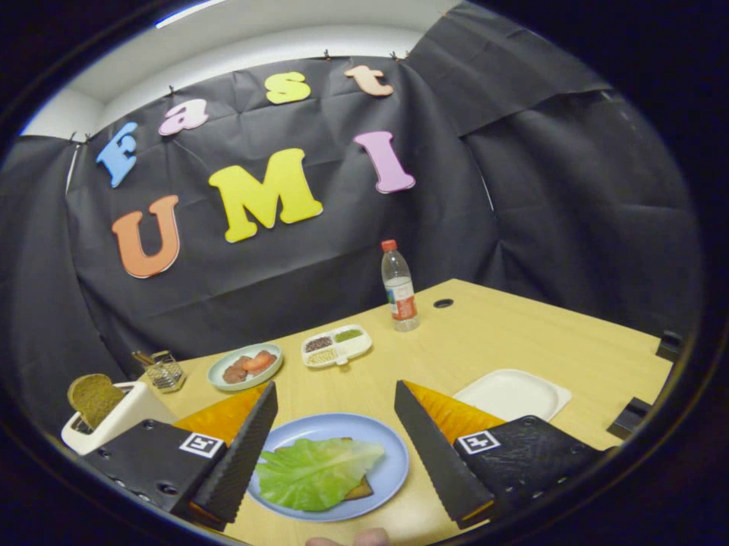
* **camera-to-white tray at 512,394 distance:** 236 mm
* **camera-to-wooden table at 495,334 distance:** 425 mm
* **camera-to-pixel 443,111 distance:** 858 mm
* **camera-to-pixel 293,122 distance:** 752 mm
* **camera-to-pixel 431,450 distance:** 76 mm
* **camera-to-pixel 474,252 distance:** 981 mm
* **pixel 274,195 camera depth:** 767 mm
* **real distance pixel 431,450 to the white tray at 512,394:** 249 mm
